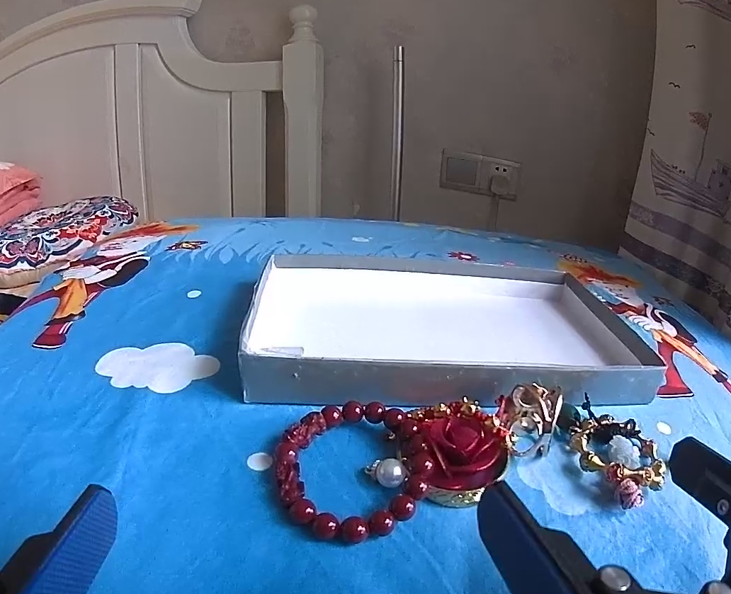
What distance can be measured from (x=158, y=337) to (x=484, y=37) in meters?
0.892

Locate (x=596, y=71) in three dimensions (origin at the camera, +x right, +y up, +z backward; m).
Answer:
(0.528, 0.519, -0.786)

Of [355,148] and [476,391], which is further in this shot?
[355,148]

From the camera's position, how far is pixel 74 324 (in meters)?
0.306

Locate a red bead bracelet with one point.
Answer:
(332,522)

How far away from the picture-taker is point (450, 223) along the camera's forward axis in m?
0.968

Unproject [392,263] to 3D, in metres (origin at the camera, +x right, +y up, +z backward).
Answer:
(0.024, 0.030, -0.390)

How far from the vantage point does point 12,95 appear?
2.921ft

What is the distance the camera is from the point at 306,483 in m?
0.187

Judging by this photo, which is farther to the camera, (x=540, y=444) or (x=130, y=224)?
(x=130, y=224)

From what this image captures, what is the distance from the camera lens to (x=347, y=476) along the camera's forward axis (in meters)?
0.194

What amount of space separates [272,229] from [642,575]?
0.519 m

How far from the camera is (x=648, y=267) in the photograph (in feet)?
2.105

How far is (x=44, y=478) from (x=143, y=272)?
0.928 feet

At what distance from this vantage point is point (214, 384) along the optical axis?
0.822ft

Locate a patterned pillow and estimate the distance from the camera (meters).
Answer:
(51,236), 0.613 meters

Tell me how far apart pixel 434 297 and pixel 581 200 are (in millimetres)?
714

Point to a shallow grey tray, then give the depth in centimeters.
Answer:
[449,387], 24.2 centimeters

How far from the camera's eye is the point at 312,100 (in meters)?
0.844

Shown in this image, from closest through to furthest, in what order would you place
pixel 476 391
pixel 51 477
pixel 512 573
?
pixel 512 573
pixel 51 477
pixel 476 391

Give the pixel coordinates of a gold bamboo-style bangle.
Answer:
[615, 457]

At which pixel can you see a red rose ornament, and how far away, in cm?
[463,449], 18.9 cm
